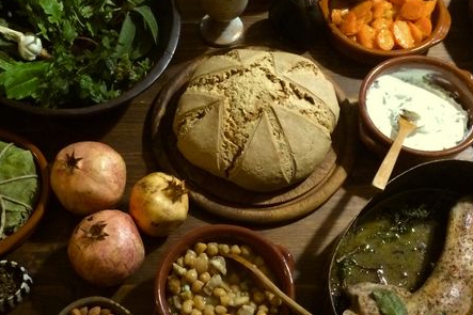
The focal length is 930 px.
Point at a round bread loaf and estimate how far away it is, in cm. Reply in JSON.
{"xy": [256, 119], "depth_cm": 104.7}
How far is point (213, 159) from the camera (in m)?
1.05
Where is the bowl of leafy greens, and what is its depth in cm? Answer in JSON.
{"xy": [65, 24], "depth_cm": 111.1}
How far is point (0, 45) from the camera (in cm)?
112.3
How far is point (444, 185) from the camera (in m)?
1.03
